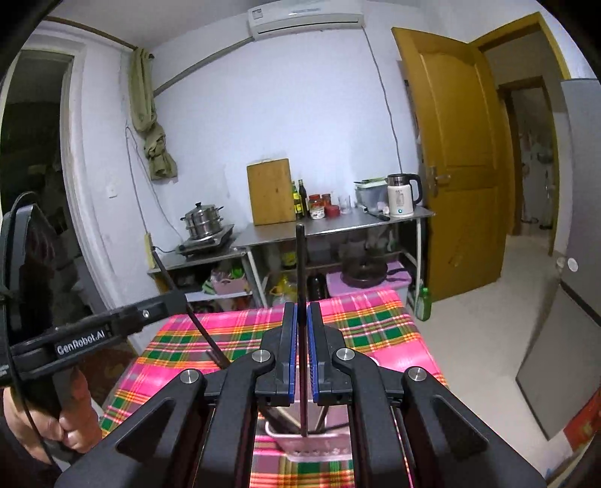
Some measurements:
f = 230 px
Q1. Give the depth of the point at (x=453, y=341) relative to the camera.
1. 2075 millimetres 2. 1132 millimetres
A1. 2

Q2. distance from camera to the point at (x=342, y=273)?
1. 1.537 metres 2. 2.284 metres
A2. 1

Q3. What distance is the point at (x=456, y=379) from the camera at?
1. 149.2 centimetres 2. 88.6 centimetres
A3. 2

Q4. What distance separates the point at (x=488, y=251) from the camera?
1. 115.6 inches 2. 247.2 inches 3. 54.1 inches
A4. 3

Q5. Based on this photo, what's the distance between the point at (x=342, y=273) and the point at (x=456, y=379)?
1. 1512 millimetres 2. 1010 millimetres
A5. 2

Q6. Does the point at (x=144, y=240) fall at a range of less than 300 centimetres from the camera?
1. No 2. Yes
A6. 2

